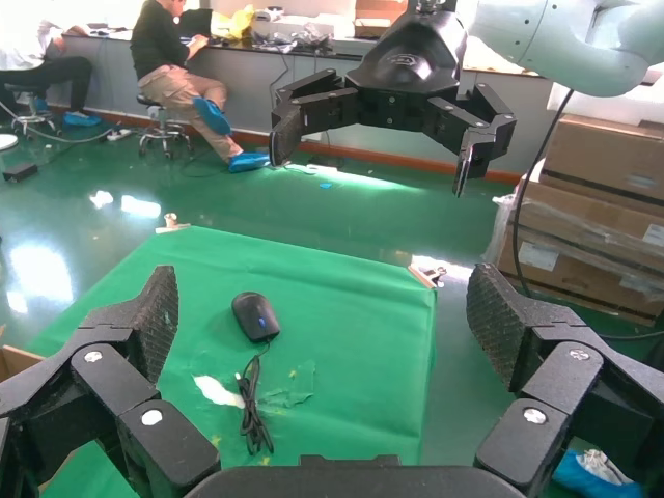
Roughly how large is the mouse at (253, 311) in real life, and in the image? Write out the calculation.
Physical span ≈ 8.7 cm
Endpoints: (244, 292), (267, 340)
Span in pixels = √((267 - 244)² + (340 - 292)²) = 53 px
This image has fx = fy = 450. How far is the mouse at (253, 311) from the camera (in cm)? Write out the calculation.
Distance = focal length × physical span / span in pixels = 450 × 8.7 / 53 = 73.9 cm
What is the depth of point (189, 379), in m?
0.626
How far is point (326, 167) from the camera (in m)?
2.822
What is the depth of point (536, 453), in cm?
7.5
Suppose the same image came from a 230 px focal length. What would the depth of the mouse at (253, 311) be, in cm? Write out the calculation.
Distance = focal length × physical span / span in pixels = 230 × 8.7 / 53 = 37.8 cm
